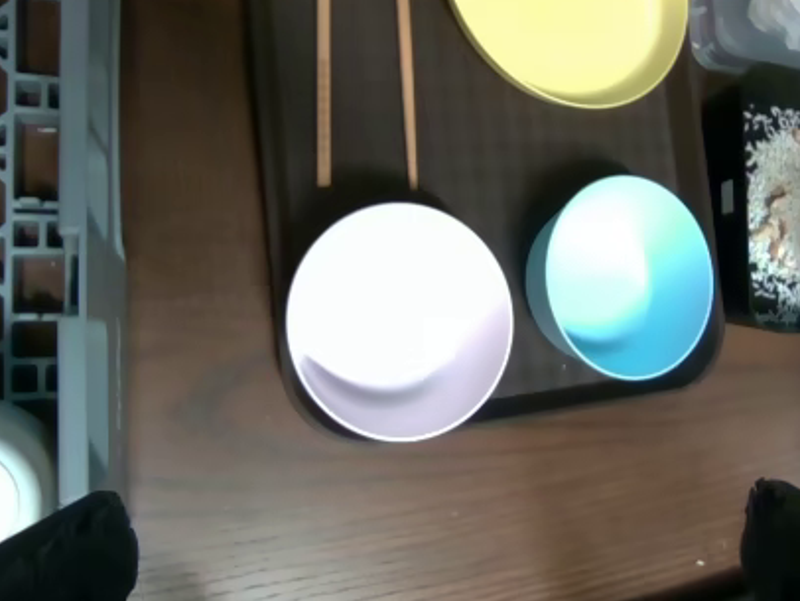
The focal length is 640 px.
The gripper is, relative to the blue bowl at (617, 276) in this image, on the left.
In this photo, the way the blue bowl at (617, 276) must go, left or right, to reach the white bowl at (399, 324) is left.
